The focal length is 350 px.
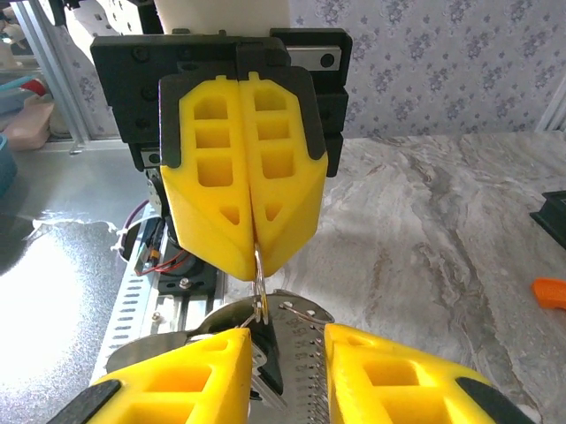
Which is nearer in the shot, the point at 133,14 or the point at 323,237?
the point at 133,14

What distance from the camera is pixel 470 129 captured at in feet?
2.58

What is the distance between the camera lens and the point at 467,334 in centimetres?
38.3

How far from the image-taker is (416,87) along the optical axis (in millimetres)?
707

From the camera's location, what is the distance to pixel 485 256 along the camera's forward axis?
1.536 feet

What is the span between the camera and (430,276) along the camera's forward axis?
443mm

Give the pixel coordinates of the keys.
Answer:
(267, 391)

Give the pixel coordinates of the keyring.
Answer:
[262, 276]

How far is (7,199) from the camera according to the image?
555mm

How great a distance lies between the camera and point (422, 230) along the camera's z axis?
50.5 cm

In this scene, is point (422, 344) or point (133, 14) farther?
point (422, 344)

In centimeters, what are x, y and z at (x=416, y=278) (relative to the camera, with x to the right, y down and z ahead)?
(16.9, 8.5, 44.0)

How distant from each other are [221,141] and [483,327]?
1.322 ft

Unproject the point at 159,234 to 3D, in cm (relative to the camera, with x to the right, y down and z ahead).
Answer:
(-18.0, 3.2, 49.9)

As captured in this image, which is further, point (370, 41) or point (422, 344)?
point (370, 41)

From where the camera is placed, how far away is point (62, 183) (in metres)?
0.59

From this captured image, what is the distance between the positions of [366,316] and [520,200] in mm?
361

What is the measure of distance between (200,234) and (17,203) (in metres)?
0.60

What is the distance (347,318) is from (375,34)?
51.7 centimetres
